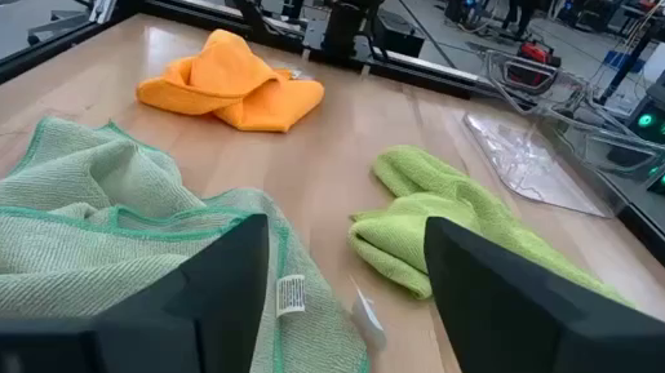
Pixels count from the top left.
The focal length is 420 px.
distance from camera to the point at (388, 78) (mm): 753
foreground pick, the point at (60, 146) vs the point at (453, 284): point at (453, 284)
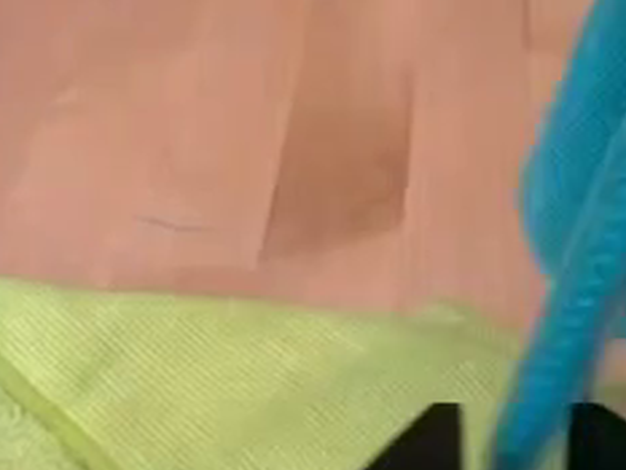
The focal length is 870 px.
distance from camera to the point at (259, 218) (mm): 313
foreground pick, the point at (272, 366) vs the point at (49, 245): point at (272, 366)
